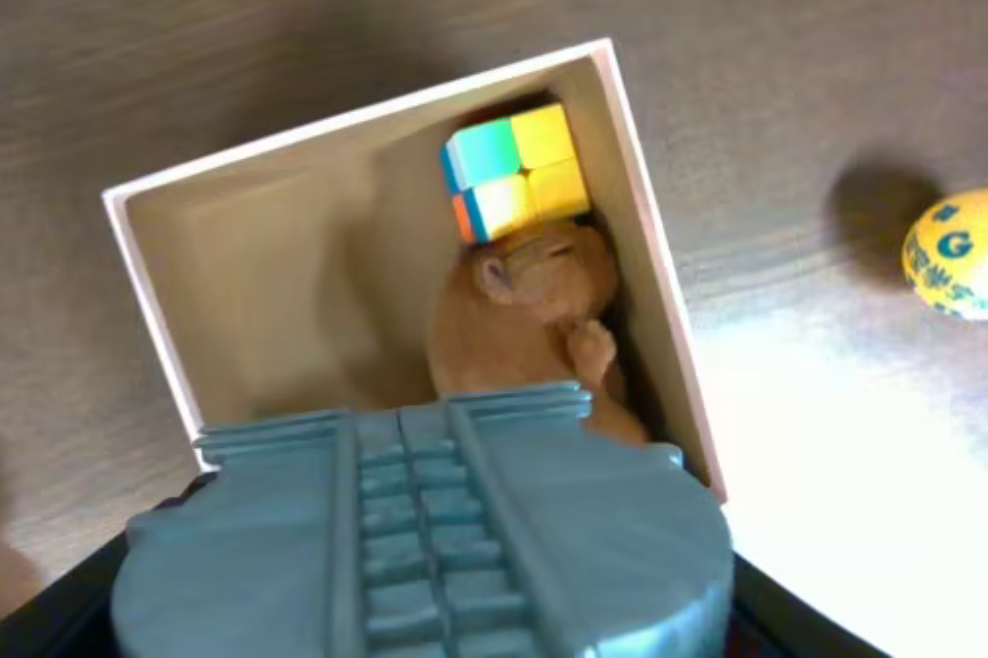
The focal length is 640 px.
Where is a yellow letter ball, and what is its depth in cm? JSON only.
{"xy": [973, 255], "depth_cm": 30.6}
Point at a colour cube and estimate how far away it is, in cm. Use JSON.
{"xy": [510, 161], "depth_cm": 27.7}
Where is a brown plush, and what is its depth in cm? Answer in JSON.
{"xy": [516, 335], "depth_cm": 26.4}
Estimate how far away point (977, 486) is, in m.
0.377
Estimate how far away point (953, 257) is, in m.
0.312
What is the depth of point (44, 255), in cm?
31.2
